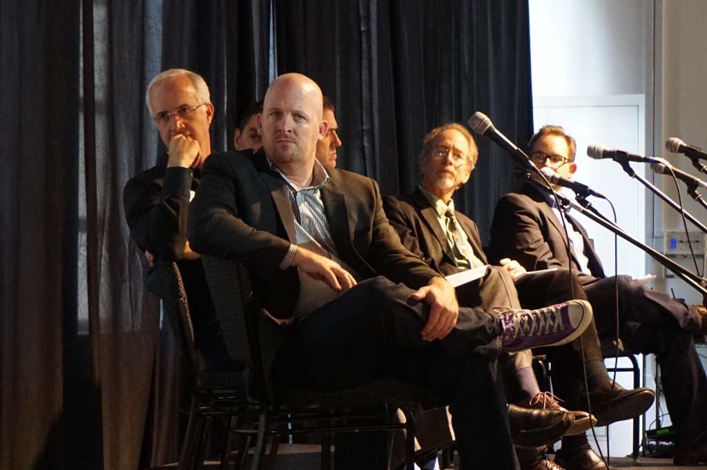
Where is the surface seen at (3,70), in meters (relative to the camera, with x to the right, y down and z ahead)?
(-1.18, -0.55, 5.47)

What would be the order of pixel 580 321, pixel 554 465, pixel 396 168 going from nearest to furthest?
pixel 580 321, pixel 554 465, pixel 396 168

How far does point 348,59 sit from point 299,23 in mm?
387

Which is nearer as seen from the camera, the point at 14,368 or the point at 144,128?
the point at 14,368

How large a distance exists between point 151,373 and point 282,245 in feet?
10.3

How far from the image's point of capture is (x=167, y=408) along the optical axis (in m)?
6.69

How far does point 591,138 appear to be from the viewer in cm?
963

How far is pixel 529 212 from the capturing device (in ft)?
22.5

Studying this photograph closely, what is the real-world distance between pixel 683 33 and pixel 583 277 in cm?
332

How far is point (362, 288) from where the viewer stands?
341cm

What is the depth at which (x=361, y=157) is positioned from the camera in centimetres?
868

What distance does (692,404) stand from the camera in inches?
240

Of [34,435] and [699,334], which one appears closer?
[34,435]

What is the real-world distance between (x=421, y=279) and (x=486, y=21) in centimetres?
528

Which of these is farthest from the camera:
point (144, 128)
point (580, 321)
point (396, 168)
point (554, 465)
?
point (396, 168)

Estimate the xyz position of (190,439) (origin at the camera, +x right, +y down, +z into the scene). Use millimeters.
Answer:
(-412, 517, 4121)

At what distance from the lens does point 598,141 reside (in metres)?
9.65

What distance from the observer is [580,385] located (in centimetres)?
555

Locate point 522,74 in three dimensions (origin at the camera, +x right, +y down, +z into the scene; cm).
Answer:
(94, -89, 902)

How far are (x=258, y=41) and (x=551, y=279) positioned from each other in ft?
9.45

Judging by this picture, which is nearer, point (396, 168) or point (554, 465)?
point (554, 465)

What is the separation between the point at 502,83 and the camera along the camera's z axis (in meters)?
9.01

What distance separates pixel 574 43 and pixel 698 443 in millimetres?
3958
